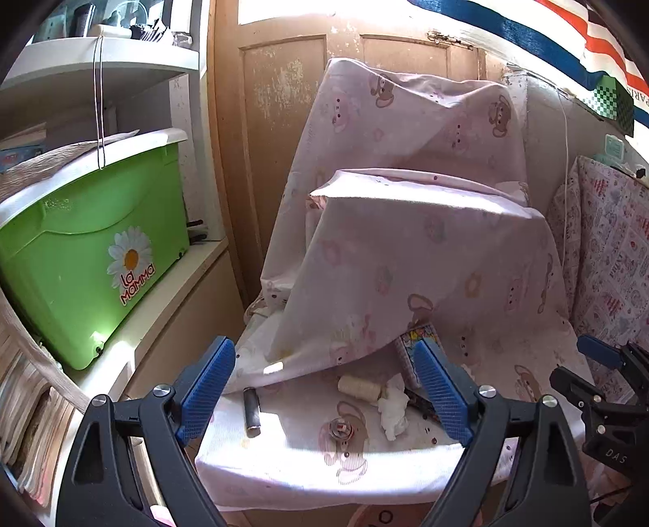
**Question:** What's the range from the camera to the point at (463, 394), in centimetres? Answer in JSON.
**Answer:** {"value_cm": 6.6}

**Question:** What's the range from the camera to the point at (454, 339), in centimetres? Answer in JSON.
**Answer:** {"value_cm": 31.2}

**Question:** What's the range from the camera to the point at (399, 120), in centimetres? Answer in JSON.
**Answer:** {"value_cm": 35.1}

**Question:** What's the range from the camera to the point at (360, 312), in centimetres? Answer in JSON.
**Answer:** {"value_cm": 25.3}

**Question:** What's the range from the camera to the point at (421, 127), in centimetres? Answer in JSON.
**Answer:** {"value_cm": 34.5}

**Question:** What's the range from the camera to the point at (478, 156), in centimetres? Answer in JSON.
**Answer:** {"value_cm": 37.3}

